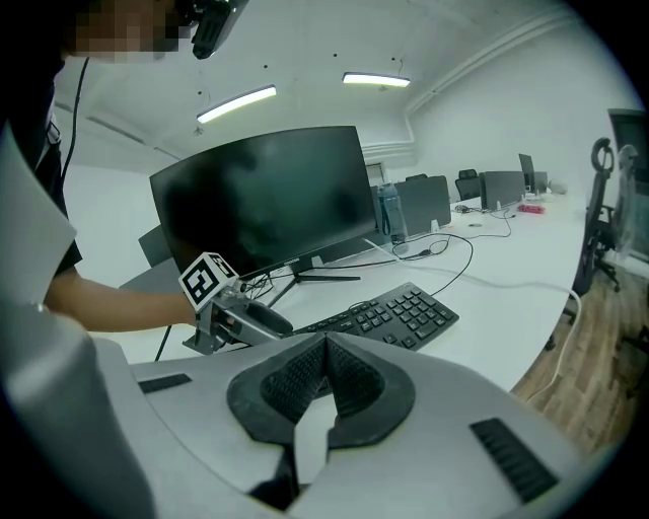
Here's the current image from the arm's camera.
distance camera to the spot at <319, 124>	269.0 cm.
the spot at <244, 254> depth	38.1 cm.
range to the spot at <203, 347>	18.4 cm.
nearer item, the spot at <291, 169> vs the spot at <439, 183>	The spot at <291, 169>.
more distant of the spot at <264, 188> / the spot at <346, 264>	The spot at <346, 264>.
